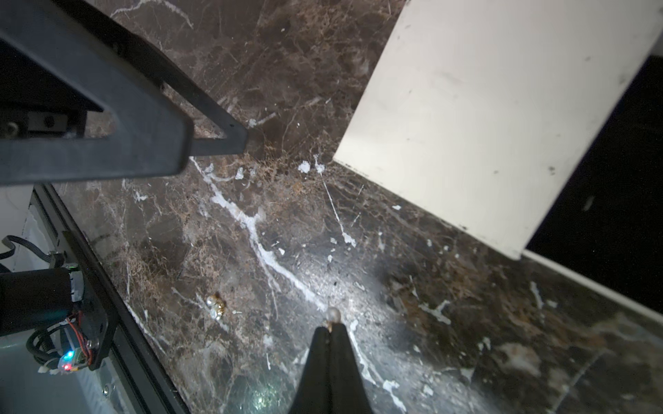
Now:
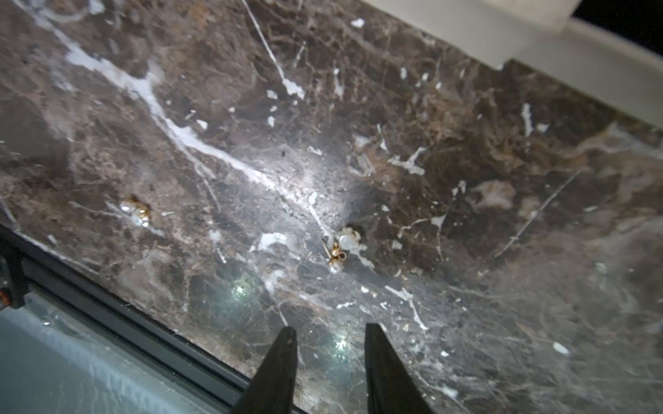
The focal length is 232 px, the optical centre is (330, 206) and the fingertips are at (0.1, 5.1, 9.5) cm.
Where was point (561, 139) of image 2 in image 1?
[573, 317]
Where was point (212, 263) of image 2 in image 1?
[259, 366]
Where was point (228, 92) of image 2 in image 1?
[304, 234]
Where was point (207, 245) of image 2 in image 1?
[258, 348]
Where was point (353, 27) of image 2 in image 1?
[393, 209]
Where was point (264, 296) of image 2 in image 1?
out of view
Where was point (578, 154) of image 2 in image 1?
[594, 334]
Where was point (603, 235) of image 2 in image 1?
out of view
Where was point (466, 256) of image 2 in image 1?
out of view
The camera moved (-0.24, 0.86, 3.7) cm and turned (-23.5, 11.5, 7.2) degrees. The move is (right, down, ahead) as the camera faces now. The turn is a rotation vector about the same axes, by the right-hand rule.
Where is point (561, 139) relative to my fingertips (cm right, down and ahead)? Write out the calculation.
Same point in image 1: (573, 317)
Lens distortion: small
With the camera's turn undone = (573, 317) rotated by (23.5, -11.5, -7.2) degrees = (483, 185)
Shift in x = 483 - 561 = -78 px
Pixels from centre = 483 - 330 = 153 px
Depth = (focal length * move right - pixels from centre * move ahead) / shift = (232 * (-0.24) - 153 * 3.7) / (-78) = (-55.68 - 566.1) / (-78) = -621.78 / (-78) = 8.0 cm
Right of the camera: about 8.0 cm
Down from the camera: about -2.1 cm
From the fingertips = (right, down, depth) - fingertips = (8.0, -2.1, 8.0) - (0.1, 5.1, 9.5) = (7.9, -7.2, -1.5) cm
Between the fingers? no
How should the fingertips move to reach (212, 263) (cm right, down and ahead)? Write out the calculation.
Same point in image 1: (259, 366)
Lens distortion: small, but non-square pixels can throw off triangulation
Estimated depth: about 14.9 cm
Right of the camera: about -7.6 cm
Down from the camera: about 3.4 cm
From the fingertips = (right, down, depth) - fingertips = (-7.6, 3.4, 14.9) - (0.1, 5.1, 9.5) = (-7.7, -1.7, 5.4) cm
Between the fingers? no
